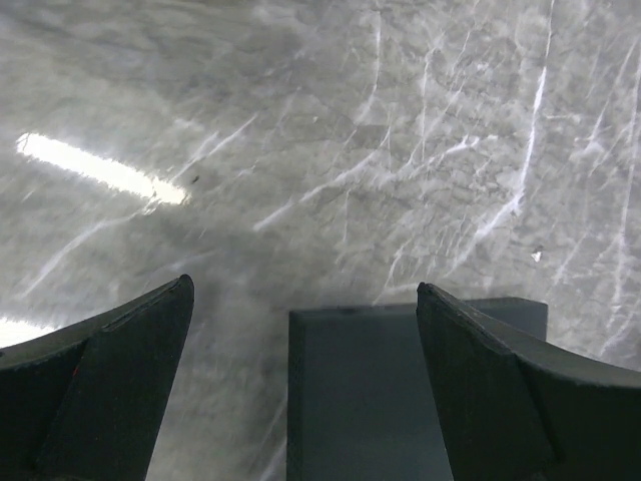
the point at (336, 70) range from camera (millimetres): 210
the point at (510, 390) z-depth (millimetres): 78
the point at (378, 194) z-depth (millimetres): 223
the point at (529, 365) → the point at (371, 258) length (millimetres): 150
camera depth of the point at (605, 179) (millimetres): 291
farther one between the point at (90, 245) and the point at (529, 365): point at (90, 245)
